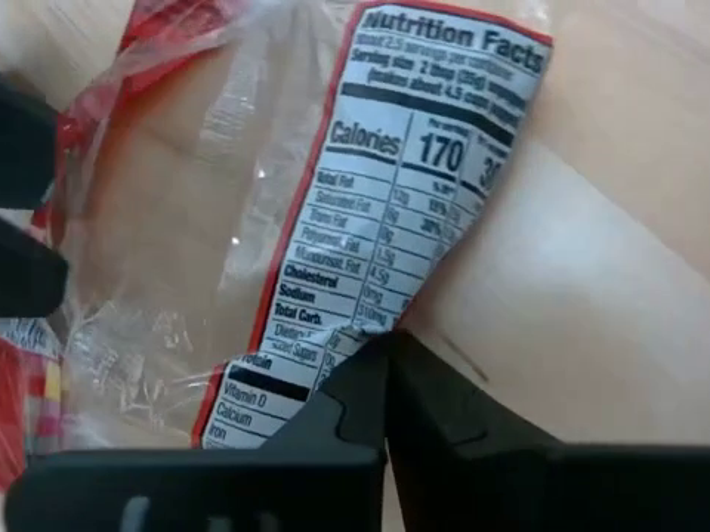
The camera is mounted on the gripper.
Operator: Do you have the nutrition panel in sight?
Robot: Yes
